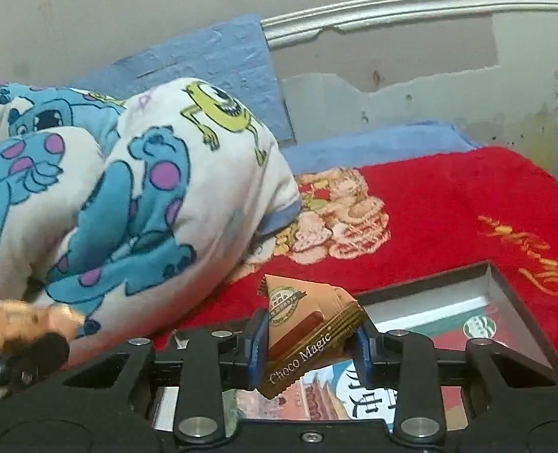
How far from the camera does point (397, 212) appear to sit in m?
0.517

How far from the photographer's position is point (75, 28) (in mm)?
973

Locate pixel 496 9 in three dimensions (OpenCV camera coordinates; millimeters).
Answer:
(677, -700, 913)

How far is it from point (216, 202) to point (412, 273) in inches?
9.12

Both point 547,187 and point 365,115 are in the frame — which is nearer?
point 547,187

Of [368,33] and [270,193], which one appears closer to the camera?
[270,193]

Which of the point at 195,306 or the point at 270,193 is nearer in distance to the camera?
the point at 195,306

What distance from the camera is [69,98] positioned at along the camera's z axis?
555 mm

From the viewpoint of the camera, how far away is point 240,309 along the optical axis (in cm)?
43.3

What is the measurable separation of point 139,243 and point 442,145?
2.080 feet

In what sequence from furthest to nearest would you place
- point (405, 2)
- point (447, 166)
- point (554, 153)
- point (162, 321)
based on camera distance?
1. point (554, 153)
2. point (405, 2)
3. point (447, 166)
4. point (162, 321)

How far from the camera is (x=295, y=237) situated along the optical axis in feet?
1.766

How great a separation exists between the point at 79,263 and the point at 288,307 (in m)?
0.364

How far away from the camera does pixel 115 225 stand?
1.283 feet

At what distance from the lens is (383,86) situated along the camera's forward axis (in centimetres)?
104.9

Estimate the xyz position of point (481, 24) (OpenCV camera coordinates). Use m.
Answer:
(0.622, -0.643, 0.941)

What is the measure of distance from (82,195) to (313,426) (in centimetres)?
45.4

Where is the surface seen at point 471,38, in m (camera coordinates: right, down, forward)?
(0.587, -0.591, 0.965)

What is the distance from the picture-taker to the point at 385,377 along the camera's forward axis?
9.2 cm

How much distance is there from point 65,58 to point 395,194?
1118 mm

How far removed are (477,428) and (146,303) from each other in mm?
390

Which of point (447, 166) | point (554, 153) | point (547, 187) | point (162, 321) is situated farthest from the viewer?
point (554, 153)

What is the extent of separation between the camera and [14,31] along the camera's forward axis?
0.955 metres
